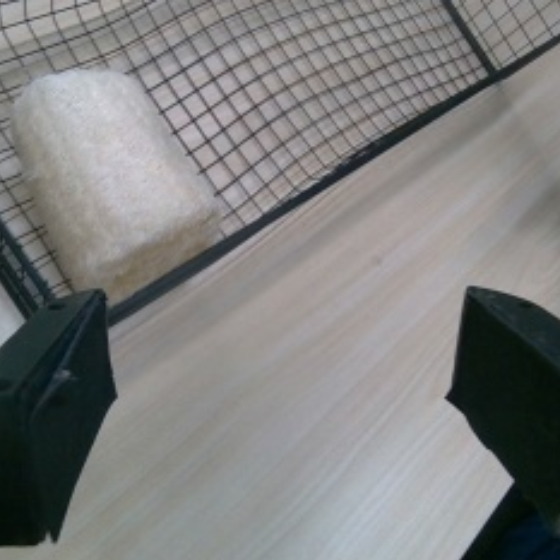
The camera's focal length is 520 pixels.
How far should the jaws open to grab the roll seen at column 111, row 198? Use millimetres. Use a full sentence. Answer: The physical width of the roll seen at column 111, row 198 comes out to 58mm.
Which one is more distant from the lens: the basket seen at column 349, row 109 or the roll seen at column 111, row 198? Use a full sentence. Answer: Given the basket seen at column 349, row 109 and the roll seen at column 111, row 198, the farther one from the lens is the basket.
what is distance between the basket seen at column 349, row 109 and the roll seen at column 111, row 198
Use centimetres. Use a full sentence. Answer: The vector from the basket seen at column 349, row 109 to the roll seen at column 111, row 198 has a length of 19.5cm.
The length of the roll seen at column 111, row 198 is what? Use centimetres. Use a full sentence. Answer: Tip to tip, the roll seen at column 111, row 198 measures about 8.4cm.
